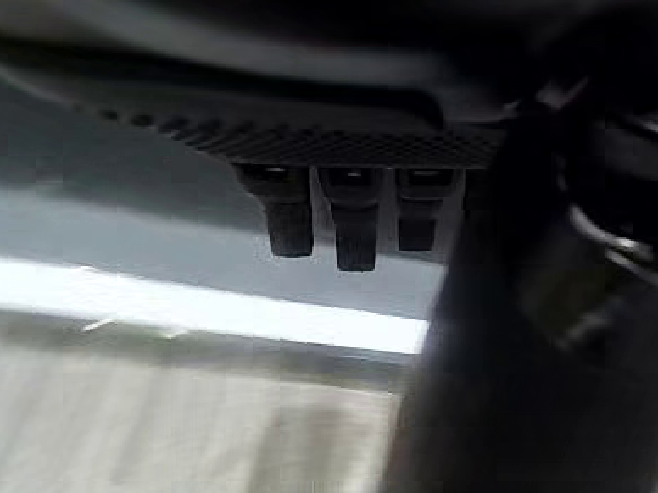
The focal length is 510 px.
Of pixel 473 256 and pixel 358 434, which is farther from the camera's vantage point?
pixel 358 434

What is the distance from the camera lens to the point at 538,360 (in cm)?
6.2

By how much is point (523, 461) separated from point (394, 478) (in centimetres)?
2.9

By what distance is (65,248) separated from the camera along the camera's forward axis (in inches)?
18.81

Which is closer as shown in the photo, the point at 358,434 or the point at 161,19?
the point at 161,19

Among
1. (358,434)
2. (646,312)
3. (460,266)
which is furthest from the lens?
(358,434)

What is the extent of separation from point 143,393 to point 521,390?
57.2cm

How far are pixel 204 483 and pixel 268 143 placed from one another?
21.23 inches

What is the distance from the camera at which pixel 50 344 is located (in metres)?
0.596

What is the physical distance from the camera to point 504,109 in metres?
0.062

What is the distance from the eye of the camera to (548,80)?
5.7 cm

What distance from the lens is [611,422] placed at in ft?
0.198

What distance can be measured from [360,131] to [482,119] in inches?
0.63

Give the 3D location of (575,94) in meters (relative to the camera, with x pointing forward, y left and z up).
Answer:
(0.058, -0.029, 0.018)

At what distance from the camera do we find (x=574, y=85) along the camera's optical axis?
2.26 inches

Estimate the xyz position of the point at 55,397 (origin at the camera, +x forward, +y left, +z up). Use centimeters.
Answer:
(57.2, 27.2, -15.3)

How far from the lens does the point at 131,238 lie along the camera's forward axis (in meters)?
0.488

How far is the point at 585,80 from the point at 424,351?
0.047m

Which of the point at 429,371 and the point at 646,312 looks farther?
the point at 429,371

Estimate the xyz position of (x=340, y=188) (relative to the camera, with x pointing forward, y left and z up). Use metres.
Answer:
(0.121, -0.003, 0.013)

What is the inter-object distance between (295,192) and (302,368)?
0.503 metres

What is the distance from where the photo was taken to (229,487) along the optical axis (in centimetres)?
53.8

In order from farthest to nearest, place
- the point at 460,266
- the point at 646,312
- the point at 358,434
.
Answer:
the point at 358,434 > the point at 460,266 > the point at 646,312
